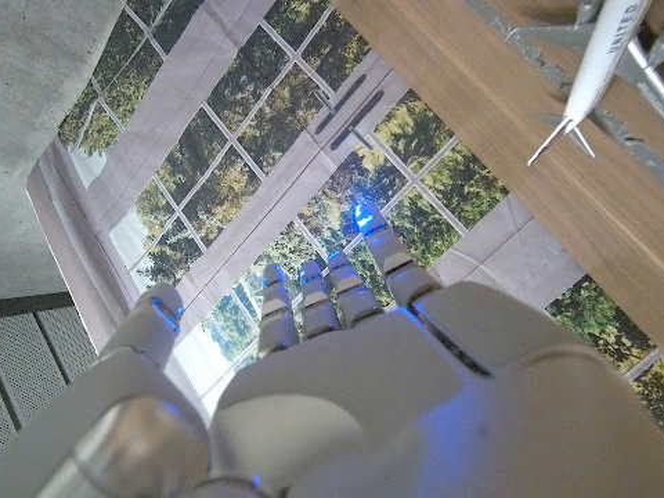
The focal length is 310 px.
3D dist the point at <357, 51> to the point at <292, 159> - 8 inches
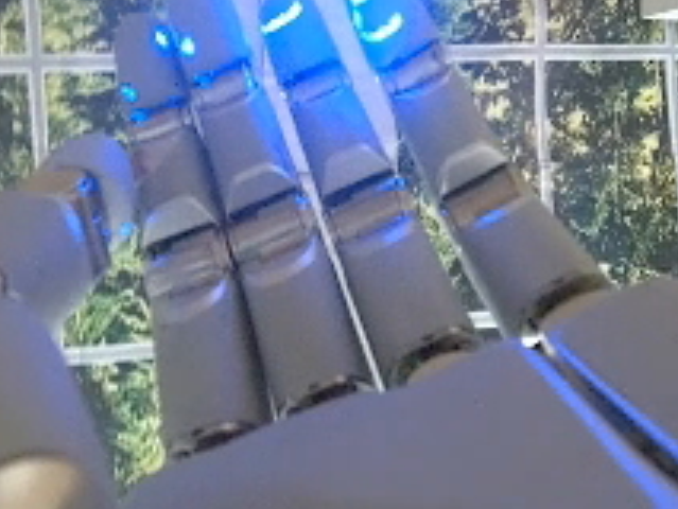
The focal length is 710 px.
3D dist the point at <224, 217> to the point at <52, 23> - 17 inches
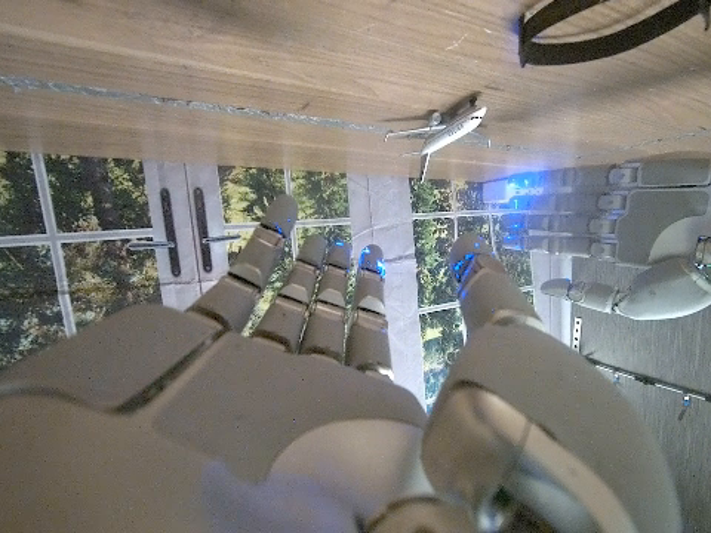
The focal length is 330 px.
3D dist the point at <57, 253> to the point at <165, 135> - 10 inches
